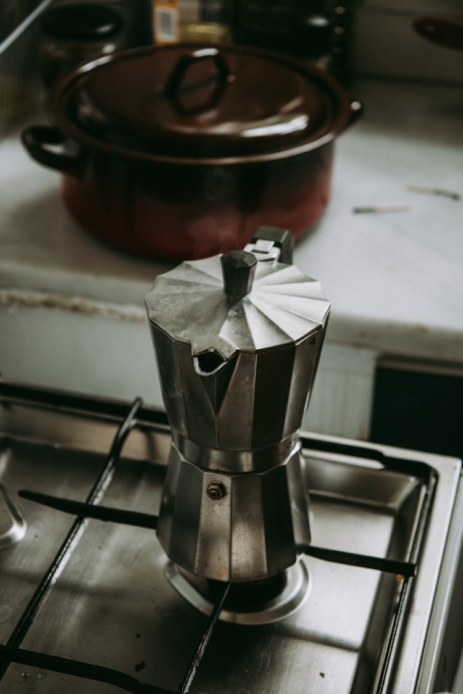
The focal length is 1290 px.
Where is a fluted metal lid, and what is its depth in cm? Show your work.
Location: (236, 316)
Opposite edges: (147, 305), (328, 309)
Span in pixels = √((328 - 147)² + (309 - 305)²) = 181 px
Actual span ≈ 10.7 cm
Distance from the camera = focal length × actual span / span in pixels = 1290 × 10.7 / 181 = 76.3 cm
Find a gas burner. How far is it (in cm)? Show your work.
Location: (246, 594)
Opposite edges: (173, 586), (307, 596)
Span in pixels = √((307 - 173)² + (596 - 586)²) = 134 px
Actual span ≈ 8.9 cm
Distance from the camera = focal length × actual span / span in pixels = 1290 × 8.9 / 134 = 85.7 cm
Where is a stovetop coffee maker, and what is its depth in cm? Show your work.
Location: (237, 407)
Opposite edges: (229, 579), (257, 229)
Span in pixels = √((257 - 229)² + (579 - 229)²) = 351 px
Actual span ≈ 21.4 cm
Distance from the camera = focal length × actual span / span in pixels = 1290 × 21.4 / 351 = 78.6 cm
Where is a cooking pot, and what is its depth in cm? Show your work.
Location: (191, 147)
Opposite edges: (31, 153), (358, 114)
Span in pixels = √((358 - 31)² + (153 - 114)²) = 329 px
Actual span ≈ 29.4 cm
Distance from the camera = focal length × actual span / span in pixels = 1290 × 29.4 / 329 = 115.3 cm
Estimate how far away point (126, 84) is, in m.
1.186
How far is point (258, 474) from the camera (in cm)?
80.7
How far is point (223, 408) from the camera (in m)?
0.762
